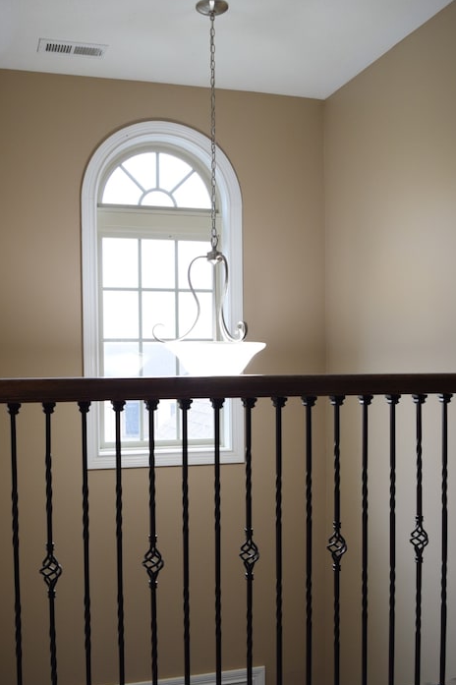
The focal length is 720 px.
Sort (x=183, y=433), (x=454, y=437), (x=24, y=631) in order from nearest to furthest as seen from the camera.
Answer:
(x=183, y=433) → (x=454, y=437) → (x=24, y=631)

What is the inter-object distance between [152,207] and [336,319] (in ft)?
4.38

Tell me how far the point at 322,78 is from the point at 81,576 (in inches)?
128

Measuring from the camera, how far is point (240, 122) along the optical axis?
453cm

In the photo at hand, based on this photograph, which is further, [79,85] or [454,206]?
[79,85]

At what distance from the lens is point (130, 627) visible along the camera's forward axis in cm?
413

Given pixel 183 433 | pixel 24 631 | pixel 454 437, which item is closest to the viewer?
pixel 183 433

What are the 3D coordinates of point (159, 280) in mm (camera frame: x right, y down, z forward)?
(-428, -385, 4491)

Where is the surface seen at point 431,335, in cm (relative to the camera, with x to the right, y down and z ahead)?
(99, -3, 353)

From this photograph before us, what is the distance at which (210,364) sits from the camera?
310 centimetres

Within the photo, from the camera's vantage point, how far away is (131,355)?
440 centimetres

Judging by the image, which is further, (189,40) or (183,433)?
(189,40)

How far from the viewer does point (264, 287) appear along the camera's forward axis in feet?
14.9

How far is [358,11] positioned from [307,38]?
352 millimetres

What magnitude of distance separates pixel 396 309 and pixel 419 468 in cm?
193

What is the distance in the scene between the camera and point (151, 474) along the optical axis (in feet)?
5.85

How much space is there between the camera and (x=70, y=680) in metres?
3.99

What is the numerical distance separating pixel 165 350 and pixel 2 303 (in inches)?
40.4

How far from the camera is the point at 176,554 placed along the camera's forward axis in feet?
13.9

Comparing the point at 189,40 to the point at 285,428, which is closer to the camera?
the point at 189,40

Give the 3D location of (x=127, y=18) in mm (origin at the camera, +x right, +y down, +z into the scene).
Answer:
(-488, -1559, 3543)

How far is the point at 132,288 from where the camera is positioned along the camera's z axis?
14.5 ft

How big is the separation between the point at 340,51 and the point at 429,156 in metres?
0.84
